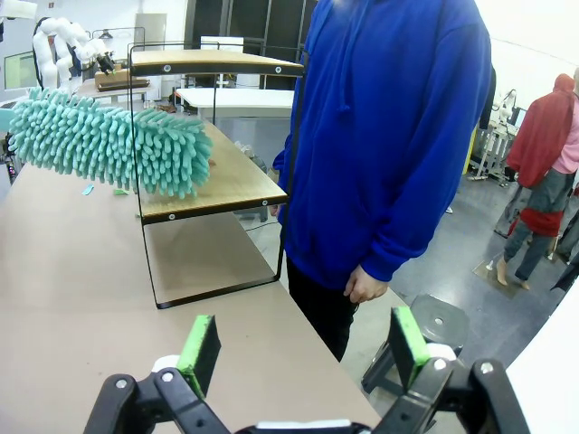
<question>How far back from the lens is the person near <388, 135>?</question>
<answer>about 18.1 inches</answer>
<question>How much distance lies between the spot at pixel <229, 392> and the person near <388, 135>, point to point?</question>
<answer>about 16.4 inches</answer>
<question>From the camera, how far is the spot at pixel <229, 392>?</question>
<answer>about 14.0 inches</answer>
